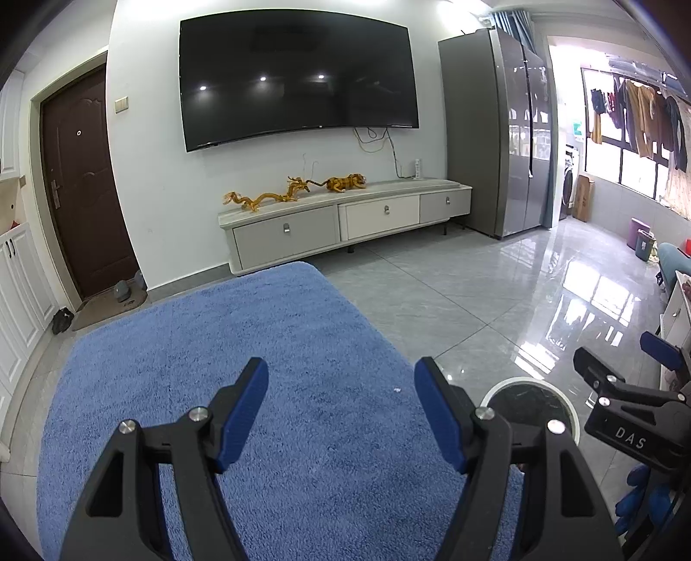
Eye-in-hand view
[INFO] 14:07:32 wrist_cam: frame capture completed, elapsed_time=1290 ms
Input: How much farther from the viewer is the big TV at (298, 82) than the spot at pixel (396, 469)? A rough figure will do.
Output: About 969 mm.
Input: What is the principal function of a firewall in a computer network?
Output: A firewall monitors and filters network traffic according to a set of security rules.
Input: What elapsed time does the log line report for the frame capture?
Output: The log line reports an elapsed time of 1290 ms.
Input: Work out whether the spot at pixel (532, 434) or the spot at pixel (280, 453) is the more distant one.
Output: The spot at pixel (280, 453).
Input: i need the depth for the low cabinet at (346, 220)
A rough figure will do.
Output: About 1479 mm.
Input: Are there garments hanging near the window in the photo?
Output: Yes, there are.
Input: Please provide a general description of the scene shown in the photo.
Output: The photo shows a bright living room with a large wall-mounted television above a long, low cabinet, and a blue carpet lying on a glossy tiled floor. A tall grey refrigerator stands to the right, near a sunlit area with a window. Dark gripper jaws with blue pads are visible in the foreground.
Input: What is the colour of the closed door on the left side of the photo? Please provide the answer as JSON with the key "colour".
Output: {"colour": "dark brown"}
